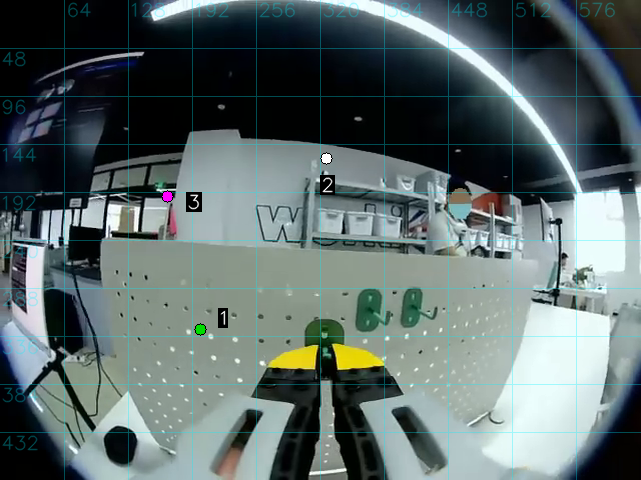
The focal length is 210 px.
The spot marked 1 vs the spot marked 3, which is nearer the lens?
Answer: The spot marked 1 is in front.
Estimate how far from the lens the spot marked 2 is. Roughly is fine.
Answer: About 2.8 m from the camera.
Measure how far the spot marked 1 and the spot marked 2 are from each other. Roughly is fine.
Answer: Just about 2.9 m.
